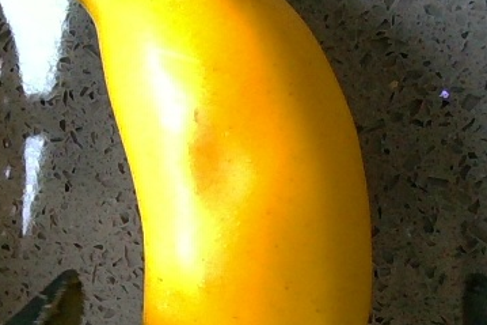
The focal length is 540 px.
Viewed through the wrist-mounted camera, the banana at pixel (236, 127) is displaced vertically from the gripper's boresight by 4 cm up.
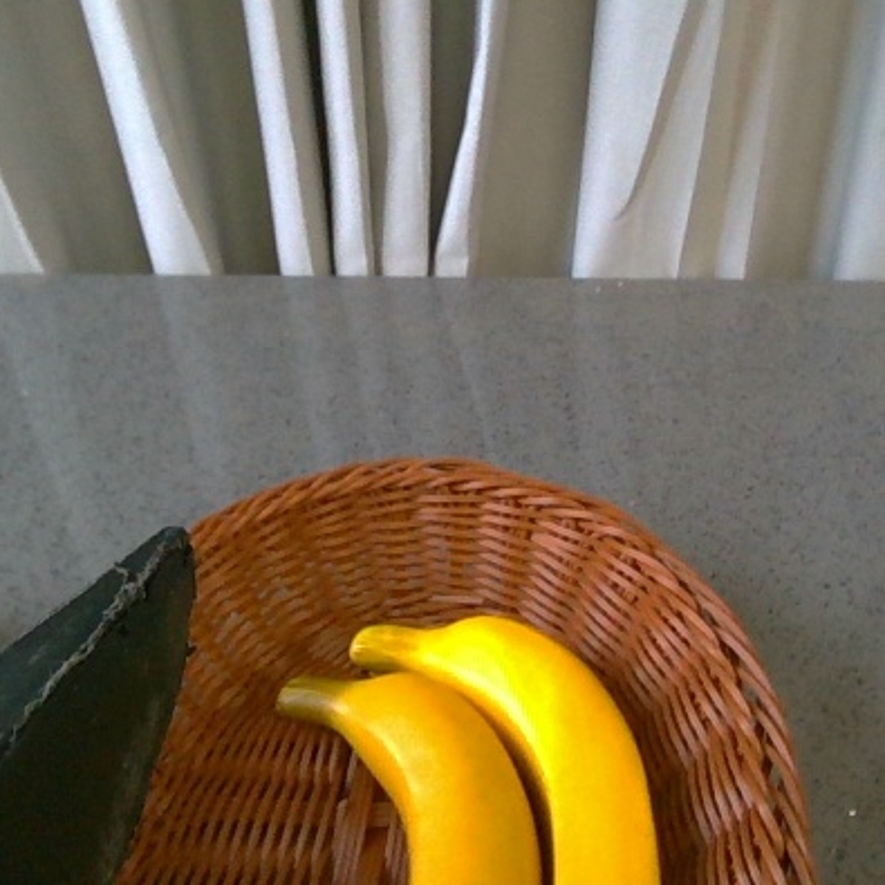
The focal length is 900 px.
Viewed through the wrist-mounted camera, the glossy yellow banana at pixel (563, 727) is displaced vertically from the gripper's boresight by 17 cm down.
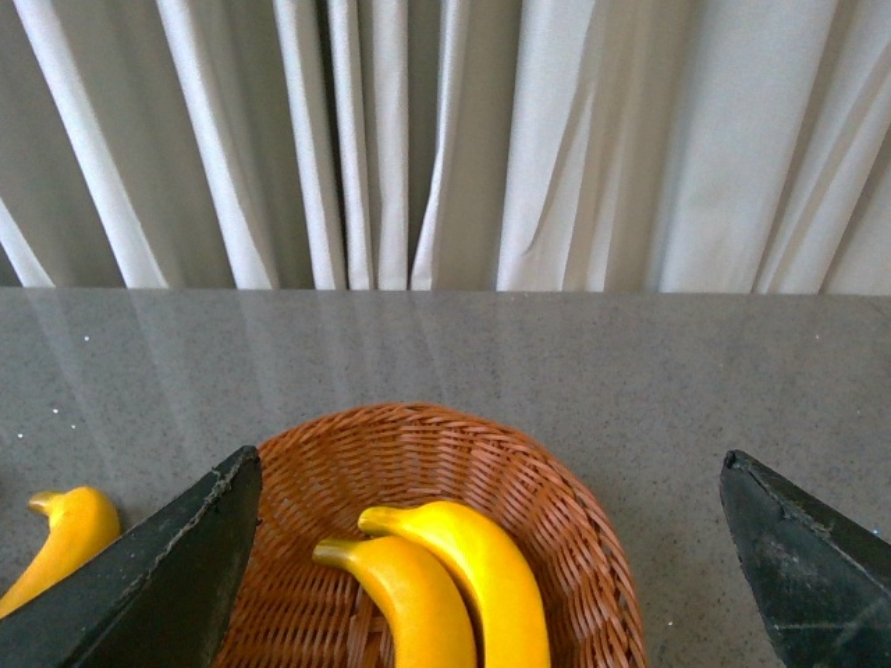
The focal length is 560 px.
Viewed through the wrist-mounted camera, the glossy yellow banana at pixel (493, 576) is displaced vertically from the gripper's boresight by 17 cm down.
